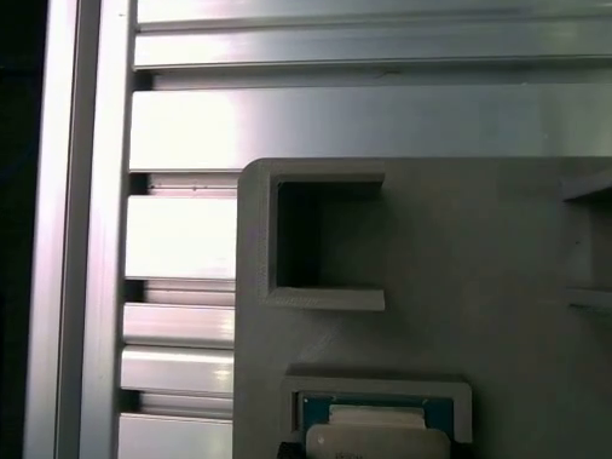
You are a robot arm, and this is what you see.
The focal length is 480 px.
The range from the camera to the spot at [84, 45] is 0.167 metres.
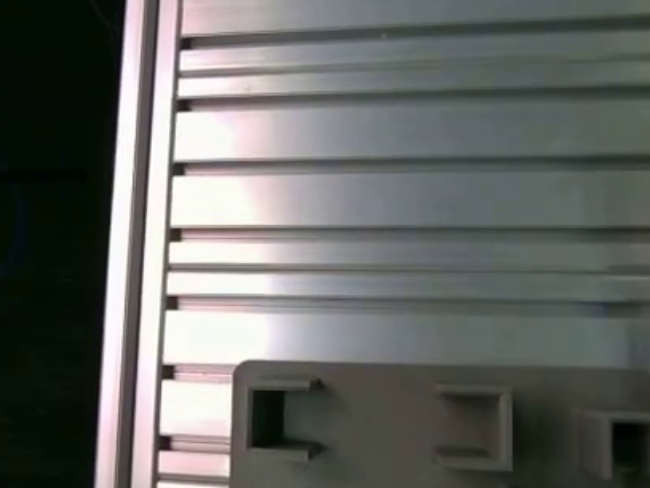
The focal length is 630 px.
The range from the camera to the spot at [69, 456] is 1.264 metres.
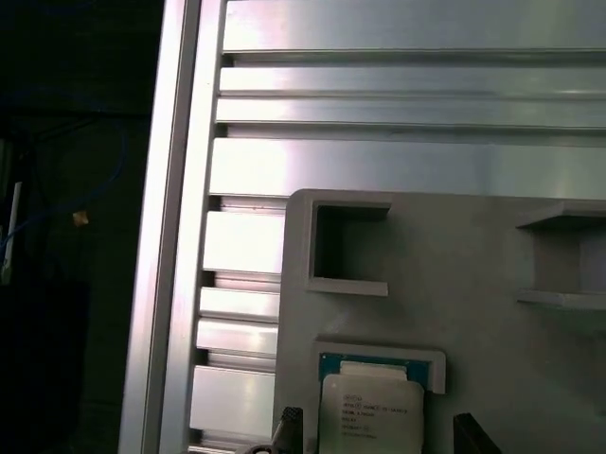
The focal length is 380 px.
The range from the camera to the spot at [166, 405] is 0.187 metres.
